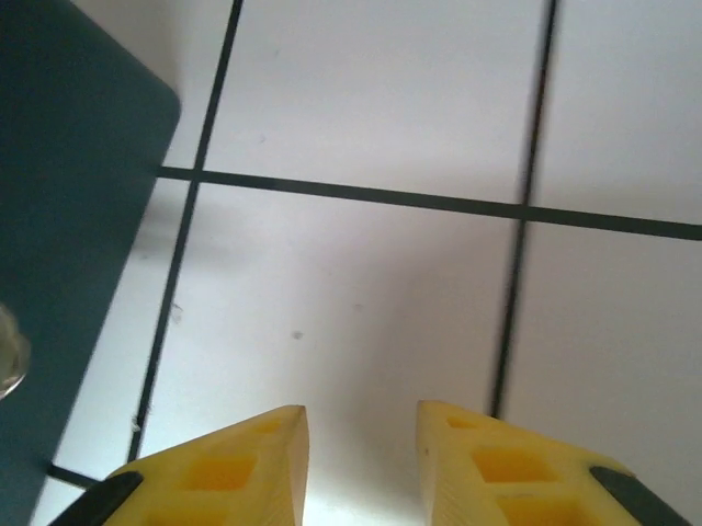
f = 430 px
Operator: Range to the point at (253, 189)?
(A) 239mm (B) 134mm
Robot: (B) 134mm
Operator: Q: distance between the point at (516, 132) and the point at (521, 275)?
(A) 40mm (B) 19mm
Robot: (A) 40mm
Operator: Measure the point at (690, 357) to the point at (253, 189), straight line.
(A) 123mm (B) 267mm (C) 57mm (D) 26mm
Robot: (A) 123mm
